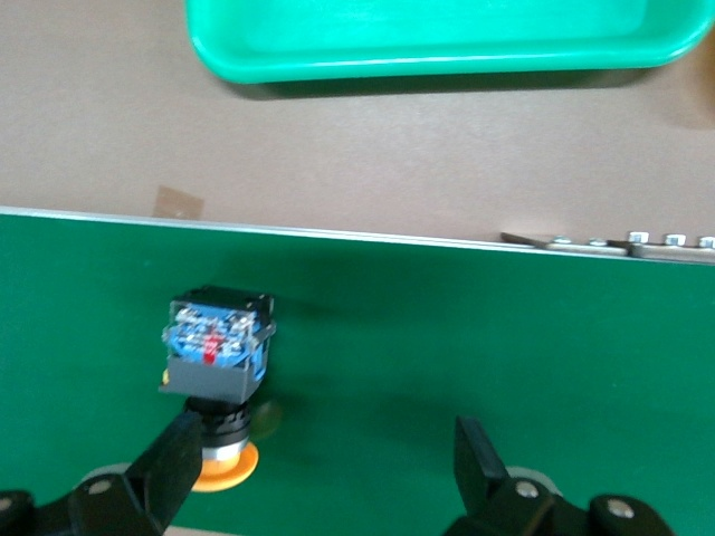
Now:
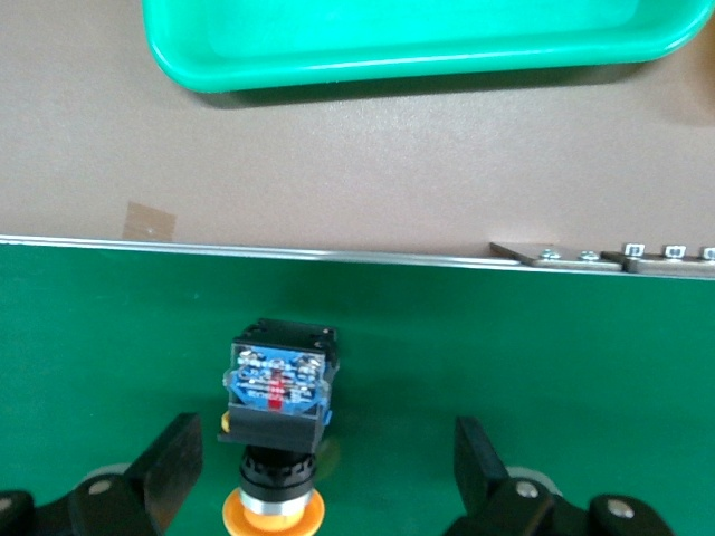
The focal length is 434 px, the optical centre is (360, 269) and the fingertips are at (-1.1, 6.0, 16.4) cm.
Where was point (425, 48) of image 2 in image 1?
[447, 49]
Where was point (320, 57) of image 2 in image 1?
[347, 54]
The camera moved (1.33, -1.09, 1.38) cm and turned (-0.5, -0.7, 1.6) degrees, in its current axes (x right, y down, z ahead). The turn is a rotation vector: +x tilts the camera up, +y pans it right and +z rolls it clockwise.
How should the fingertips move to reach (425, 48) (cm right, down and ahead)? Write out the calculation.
In image 1: (447, 49)
Lens distortion: small
With the camera's turn undone = (447, 49) rotated by (0.5, 0.7, -1.6) degrees = (447, 41)
Shift in x = 447 − 425 = 22 px
Pixels from centre = 447 − 360 = 87 px
Depth = (focal length × move right − pixels from centre × move ahead) / shift = (434 × 1.33 − 87 × 1.38) / 22 = (577.22 − 120.06) / 22 = 457.16 / 22 = 20.8 cm
Right of the camera = (x − centre x) × depth / focal length = (425 − 360) × 20.8 / 434 = 3.1 cm
Down from the camera = (y − centre y) × depth / focal length = (48 − 269) × 20.8 / 434 = -10.6 cm
Offset = (right, down, depth) − fingertips = (3.1, -10.6, 20.8) − (-1.1, 6.0, 16.4) = (4.2, -16.6, 4.4) cm
Between the fingers? no
